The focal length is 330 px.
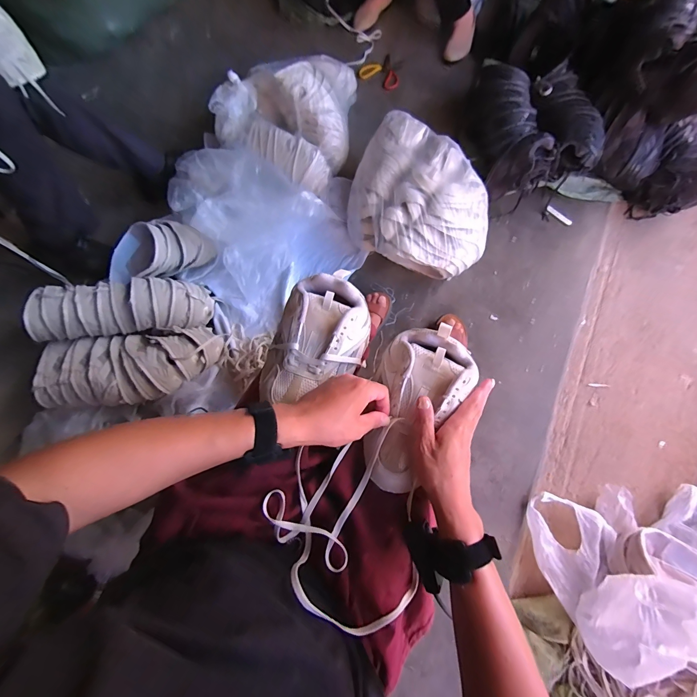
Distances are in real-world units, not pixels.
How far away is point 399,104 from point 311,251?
2.268 feet

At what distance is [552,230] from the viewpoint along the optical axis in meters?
1.048

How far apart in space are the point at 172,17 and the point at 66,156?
2.772 feet

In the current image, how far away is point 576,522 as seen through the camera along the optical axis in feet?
2.566

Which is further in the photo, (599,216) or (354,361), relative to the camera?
(599,216)

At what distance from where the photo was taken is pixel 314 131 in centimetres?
100.4

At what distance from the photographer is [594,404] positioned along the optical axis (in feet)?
2.984

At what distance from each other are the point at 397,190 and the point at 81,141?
78.6 centimetres

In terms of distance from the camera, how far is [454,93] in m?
1.219

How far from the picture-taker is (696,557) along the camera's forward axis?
71.1cm

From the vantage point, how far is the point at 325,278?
463mm

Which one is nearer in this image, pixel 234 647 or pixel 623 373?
pixel 234 647

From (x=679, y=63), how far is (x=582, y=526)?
1.124 meters

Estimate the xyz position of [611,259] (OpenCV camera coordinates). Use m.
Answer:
(0.810, -0.274, 1.025)

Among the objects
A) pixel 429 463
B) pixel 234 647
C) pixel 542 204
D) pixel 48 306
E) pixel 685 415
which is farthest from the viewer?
pixel 542 204

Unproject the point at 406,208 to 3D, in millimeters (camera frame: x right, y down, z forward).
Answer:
(155, -375, 887)

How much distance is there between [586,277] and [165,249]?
1222 millimetres

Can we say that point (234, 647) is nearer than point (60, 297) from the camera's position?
Yes

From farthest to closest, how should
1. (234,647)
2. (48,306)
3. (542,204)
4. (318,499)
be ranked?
(542,204) → (48,306) → (318,499) → (234,647)

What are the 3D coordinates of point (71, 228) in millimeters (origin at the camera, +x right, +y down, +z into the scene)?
(-705, -304, 847)

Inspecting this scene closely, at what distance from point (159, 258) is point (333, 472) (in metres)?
0.770

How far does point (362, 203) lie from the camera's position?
3.082 feet

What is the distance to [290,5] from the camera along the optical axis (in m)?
1.225
